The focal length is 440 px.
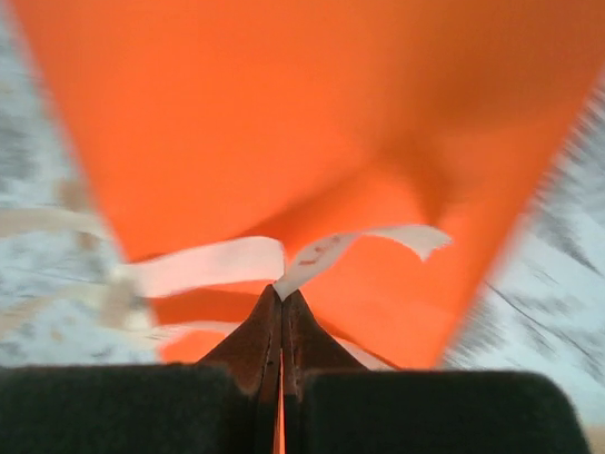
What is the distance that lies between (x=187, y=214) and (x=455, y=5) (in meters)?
0.165

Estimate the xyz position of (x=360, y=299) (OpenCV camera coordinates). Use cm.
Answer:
(3.0, 3.8, 22.8)

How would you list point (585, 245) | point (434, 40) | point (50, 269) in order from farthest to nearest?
point (50, 269) → point (585, 245) → point (434, 40)

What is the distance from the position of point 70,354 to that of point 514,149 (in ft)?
1.487

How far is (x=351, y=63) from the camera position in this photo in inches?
7.12

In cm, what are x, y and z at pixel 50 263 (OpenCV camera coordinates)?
(-23.7, 3.4, 40.1)

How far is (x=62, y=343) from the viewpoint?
44.3cm

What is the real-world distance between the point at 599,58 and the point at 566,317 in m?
0.122

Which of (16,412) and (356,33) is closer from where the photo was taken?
(16,412)

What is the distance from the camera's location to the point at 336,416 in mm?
32

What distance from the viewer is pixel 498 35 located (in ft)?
0.536

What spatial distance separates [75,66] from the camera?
0.238m

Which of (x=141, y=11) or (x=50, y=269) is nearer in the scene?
(x=141, y=11)

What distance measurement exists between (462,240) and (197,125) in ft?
0.458

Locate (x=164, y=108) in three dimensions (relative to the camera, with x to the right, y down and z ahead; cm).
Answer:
(-7.1, -6.1, 22.5)

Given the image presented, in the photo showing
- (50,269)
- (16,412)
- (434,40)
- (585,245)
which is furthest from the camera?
(50,269)

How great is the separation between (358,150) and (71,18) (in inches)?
6.53

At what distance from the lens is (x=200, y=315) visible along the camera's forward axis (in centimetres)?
27.1

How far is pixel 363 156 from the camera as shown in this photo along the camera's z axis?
0.197m

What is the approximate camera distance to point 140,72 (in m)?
0.222

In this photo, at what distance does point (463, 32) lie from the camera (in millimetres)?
164

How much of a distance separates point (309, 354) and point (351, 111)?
5.07 inches

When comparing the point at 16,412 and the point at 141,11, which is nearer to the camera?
the point at 16,412
